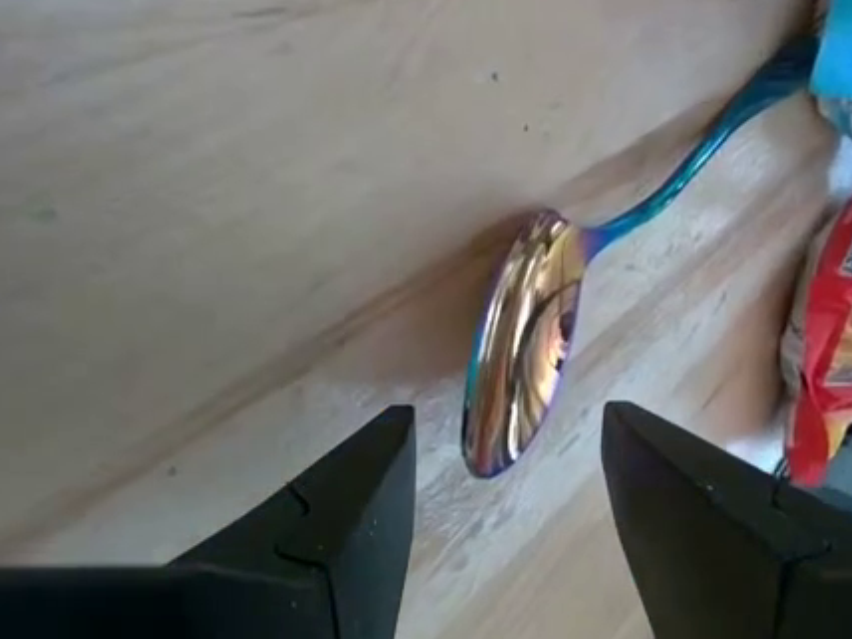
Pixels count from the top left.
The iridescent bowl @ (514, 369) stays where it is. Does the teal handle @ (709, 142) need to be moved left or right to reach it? left
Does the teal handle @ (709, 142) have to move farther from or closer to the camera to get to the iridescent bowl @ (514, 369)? closer
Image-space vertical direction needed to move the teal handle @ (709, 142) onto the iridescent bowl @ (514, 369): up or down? down
